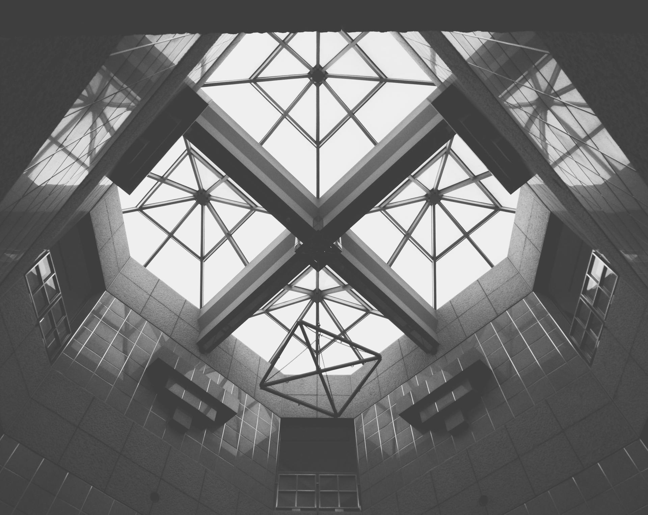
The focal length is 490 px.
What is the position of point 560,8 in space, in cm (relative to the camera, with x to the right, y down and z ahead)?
(168, -178, 350)

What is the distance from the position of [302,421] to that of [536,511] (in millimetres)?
12506

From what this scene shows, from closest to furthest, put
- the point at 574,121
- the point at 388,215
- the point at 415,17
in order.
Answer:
the point at 415,17 → the point at 574,121 → the point at 388,215

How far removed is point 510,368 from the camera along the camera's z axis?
66.6ft

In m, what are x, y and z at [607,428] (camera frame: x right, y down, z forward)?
(9.12, 5.50, 15.76)

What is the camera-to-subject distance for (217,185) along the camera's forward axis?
77.2 ft

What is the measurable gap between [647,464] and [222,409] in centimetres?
1619

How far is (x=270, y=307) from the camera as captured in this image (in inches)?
1065

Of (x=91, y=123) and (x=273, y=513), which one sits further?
(x=273, y=513)

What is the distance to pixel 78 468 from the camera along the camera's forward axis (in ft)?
52.4

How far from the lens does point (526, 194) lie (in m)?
21.5

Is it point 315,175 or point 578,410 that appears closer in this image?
point 578,410

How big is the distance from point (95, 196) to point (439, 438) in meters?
16.7

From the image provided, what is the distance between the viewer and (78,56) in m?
6.27

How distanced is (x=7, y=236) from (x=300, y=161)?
14.7m

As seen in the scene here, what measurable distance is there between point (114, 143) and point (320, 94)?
34.1 feet

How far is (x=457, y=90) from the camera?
57.2 feet

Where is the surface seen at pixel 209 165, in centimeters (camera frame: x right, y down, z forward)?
(-532, -428, 2281)

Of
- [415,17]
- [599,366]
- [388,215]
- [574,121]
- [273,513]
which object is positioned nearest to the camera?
[415,17]

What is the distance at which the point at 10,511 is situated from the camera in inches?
539

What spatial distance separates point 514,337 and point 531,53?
15.4 m

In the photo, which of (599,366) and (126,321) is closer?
(599,366)

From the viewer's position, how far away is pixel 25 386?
15695 mm
